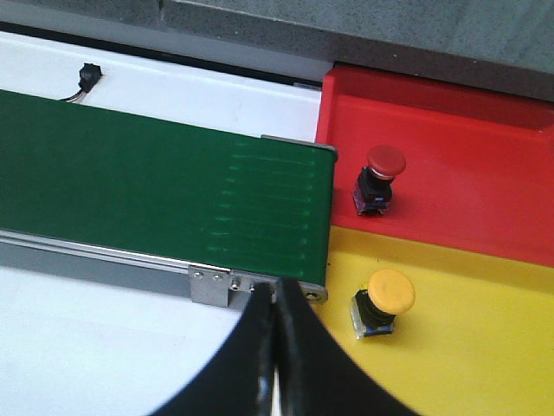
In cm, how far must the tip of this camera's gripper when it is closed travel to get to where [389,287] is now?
24.1

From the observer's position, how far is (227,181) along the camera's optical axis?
389mm

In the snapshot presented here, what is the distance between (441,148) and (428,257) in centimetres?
17.3

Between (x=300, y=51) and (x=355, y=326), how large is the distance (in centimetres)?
33.3

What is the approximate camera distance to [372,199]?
0.44 metres

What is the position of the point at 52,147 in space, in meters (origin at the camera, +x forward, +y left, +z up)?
(0.391, 0.201, 0.045)

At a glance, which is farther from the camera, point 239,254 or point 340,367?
point 239,254

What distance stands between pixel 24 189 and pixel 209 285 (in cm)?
17.6

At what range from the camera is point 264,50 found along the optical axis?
21.63 inches

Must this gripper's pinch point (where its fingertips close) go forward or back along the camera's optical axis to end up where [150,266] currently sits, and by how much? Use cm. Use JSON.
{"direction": "forward", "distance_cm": 22.9}

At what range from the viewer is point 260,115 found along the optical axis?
0.54 m

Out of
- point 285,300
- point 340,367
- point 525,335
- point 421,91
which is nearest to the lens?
point 340,367

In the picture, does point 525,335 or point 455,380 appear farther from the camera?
point 525,335

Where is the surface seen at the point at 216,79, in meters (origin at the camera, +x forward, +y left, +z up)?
(0.572, 0.077, 0.158)

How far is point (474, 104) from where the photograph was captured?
1.824 feet

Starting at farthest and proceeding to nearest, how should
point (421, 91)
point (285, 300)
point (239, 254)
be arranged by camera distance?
point (421, 91)
point (239, 254)
point (285, 300)

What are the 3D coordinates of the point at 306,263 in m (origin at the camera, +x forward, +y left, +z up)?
(0.349, -0.027, -0.054)

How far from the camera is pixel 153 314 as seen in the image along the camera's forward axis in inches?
15.01

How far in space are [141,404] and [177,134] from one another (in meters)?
0.24

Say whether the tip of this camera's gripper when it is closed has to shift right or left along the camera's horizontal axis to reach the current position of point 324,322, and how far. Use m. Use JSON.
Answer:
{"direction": "right", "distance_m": 0.043}

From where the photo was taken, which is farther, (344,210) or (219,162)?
(344,210)

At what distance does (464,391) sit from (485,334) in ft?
0.20

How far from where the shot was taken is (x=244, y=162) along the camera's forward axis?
15.88 inches

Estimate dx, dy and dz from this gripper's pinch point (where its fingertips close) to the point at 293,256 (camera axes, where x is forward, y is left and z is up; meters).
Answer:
(0.235, -0.013, -0.017)

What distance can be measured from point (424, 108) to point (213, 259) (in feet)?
1.24

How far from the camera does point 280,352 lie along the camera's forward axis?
0.292ft

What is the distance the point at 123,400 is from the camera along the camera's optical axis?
1.107ft
